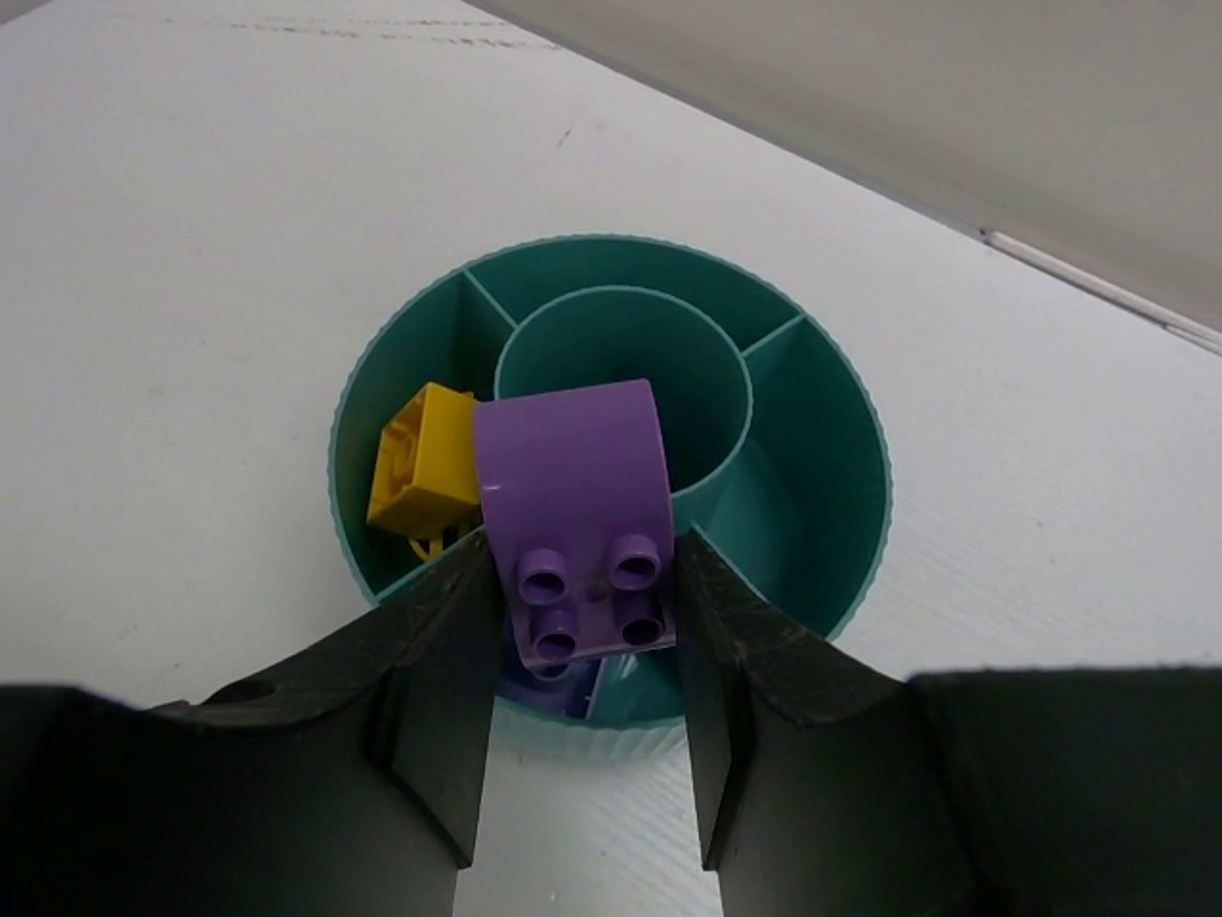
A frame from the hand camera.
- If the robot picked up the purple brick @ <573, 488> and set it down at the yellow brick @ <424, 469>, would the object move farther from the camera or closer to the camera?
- farther
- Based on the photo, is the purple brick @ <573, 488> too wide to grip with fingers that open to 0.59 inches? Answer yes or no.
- yes
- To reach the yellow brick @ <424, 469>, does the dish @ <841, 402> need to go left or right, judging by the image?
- left
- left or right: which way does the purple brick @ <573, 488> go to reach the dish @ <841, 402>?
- right
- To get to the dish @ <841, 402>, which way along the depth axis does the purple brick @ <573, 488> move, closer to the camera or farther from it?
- farther
